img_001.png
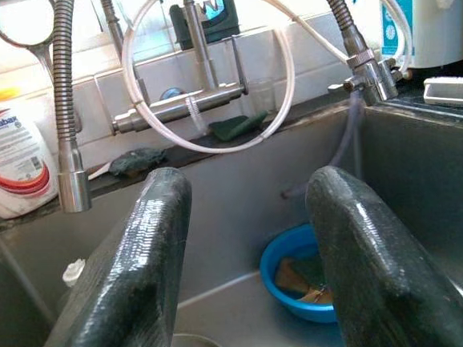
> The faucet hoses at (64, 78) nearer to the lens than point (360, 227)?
No
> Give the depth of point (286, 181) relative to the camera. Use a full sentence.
The depth of point (286, 181) is 48.7 centimetres.
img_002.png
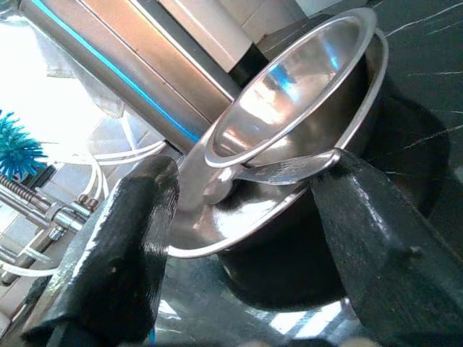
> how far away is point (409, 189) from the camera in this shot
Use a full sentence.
The z-distance from the camera to point (409, 189) is 11.9 centimetres.
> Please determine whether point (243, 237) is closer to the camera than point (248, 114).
Yes
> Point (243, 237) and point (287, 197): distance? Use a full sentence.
The straight-line distance between point (243, 237) and point (287, 197) is 2.6 centimetres.
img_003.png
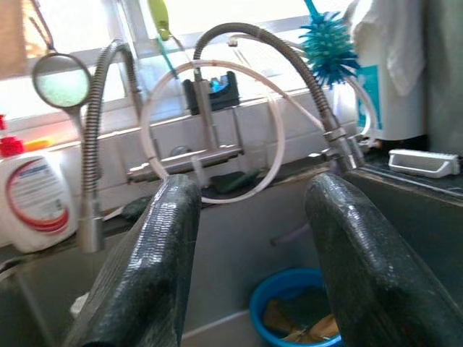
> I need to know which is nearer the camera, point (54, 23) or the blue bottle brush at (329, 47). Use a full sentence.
Between point (54, 23) and the blue bottle brush at (329, 47), the one more in the foreground is the blue bottle brush at (329, 47).
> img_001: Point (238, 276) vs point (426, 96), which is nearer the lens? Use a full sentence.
From the camera's viewpoint, the closer of point (238, 276) and point (426, 96) is point (426, 96).
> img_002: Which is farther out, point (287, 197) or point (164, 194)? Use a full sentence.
Between point (287, 197) and point (164, 194), the object deeper in the scene is point (287, 197).
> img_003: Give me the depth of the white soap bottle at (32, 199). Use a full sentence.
The distance from the camera to the white soap bottle at (32, 199) comes out to 39.3 centimetres.
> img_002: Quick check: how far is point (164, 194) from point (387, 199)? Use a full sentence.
Point (387, 199) lies at a distance from point (164, 194) of about 5.3 centimetres.
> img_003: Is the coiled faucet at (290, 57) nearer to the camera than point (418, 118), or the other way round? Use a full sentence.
From the camera's viewpoint, the closer of point (418, 118) and the coiled faucet at (290, 57) is the coiled faucet at (290, 57).
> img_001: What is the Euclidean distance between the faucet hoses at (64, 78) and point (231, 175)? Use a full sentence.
The faucet hoses at (64, 78) and point (231, 175) sit about 25.3 centimetres from each other.
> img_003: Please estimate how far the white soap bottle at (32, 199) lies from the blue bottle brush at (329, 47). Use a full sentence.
In the real scene, the white soap bottle at (32, 199) and the blue bottle brush at (329, 47) are separated by 43.8 centimetres, point to point.
